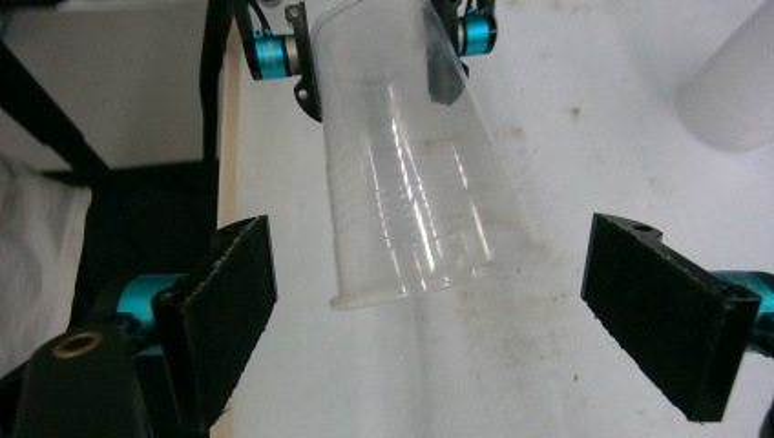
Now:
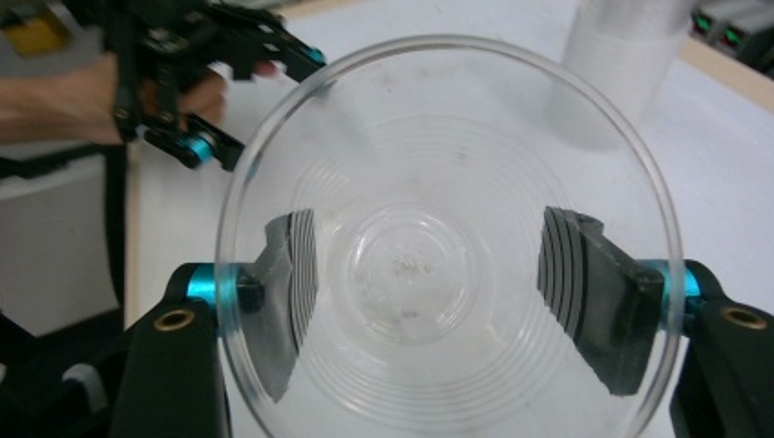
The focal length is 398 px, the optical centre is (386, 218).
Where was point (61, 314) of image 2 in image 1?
[117, 144]
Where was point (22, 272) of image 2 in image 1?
[85, 94]
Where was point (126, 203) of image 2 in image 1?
[230, 79]
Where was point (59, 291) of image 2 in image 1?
[117, 121]
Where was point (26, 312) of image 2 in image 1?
[87, 134]
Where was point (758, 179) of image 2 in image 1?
out of view
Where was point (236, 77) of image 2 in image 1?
out of view
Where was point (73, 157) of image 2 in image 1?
out of view
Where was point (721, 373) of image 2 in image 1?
on the gripper
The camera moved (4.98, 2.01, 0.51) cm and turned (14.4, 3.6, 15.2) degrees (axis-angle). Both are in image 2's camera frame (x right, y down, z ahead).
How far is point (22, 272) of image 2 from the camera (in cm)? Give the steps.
In image 1: (85, 94)
Lens distortion: small
With the camera's turn undone = (85, 94) rotated by (-14.4, -3.6, -15.2) degrees = (41, 281)
Shift in x = 41 − 22 = 19 px
Pixels from centre = 41 − 386 = -345 px
Depth = (focal length × move right − pixels from centre × move ahead) ÷ shift = (398 × 4.98 − (-345) × 0.51) ÷ 19 = (1982.04 − (-175.95)) ÷ 19 = 2157.99 ÷ 19 = 113.6 cm
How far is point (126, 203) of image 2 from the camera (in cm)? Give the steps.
In image 1: (230, 79)
Lens distortion: small
With the camera's turn undone = (230, 79) rotated by (-14.4, -3.6, -15.2) degrees = (190, 228)
Shift in x = 190 − 126 = 64 px
Pixels from centre = 190 − 386 = -196 px
Depth = (focal length × move right − pixels from centre × move ahead) ÷ shift = (398 × 4.98 − (-196) × 0.51) ÷ 64 = (1982.04 − (-99.96)) ÷ 64 = 2082 ÷ 64 = 32.5 cm
